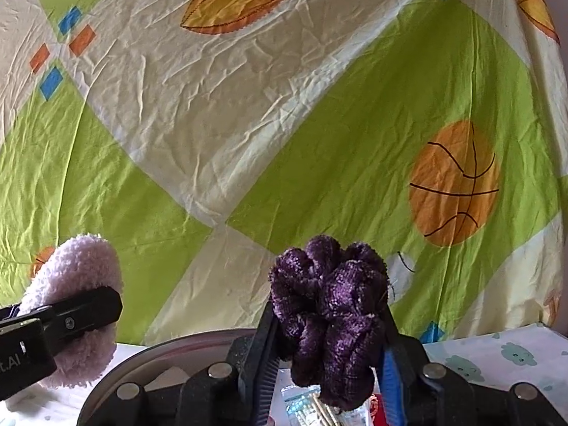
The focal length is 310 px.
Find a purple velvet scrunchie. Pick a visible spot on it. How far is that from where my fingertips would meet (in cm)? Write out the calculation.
Where the fingertips would meet: at (326, 316), depth: about 12.9 cm
Purple velvet scrunchie: at (327, 292), depth: about 10.4 cm
Forward = object depth - fingertip depth = 10.4 - 12.9 = -2.5 cm
Right of the fingertips: about 0.0 cm
Down from the fingertips: about -1.6 cm
Straight-line distance = sqrt(forward^2 + right^2 + down^2) = sqrt((-2.5)^2 + 0.0^2 + (-1.6)^2) = 3.0 cm
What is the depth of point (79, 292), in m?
0.11
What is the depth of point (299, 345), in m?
0.10
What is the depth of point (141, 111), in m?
0.30
